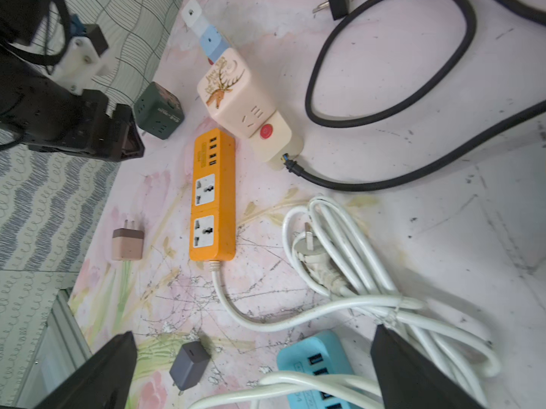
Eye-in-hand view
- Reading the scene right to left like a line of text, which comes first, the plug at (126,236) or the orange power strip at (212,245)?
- the orange power strip
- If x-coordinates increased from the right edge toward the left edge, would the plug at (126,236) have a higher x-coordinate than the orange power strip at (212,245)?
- yes
